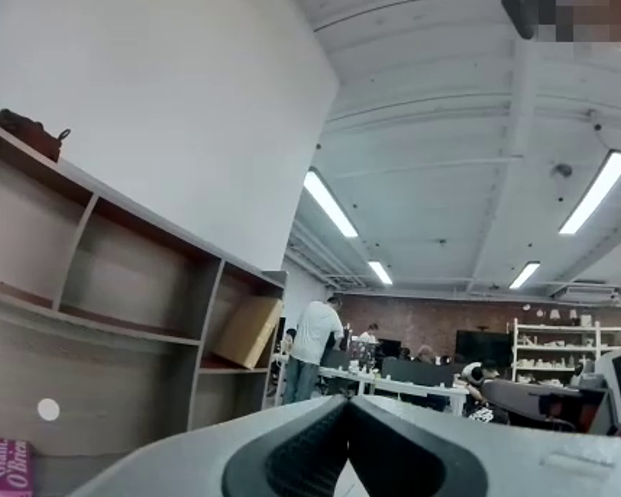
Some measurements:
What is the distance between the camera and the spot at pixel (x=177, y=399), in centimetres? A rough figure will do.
~44 cm

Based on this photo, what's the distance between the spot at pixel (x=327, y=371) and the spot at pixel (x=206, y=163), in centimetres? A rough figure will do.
~264 cm

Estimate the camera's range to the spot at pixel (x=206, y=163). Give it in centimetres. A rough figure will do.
~66 cm

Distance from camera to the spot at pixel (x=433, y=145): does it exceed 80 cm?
Yes

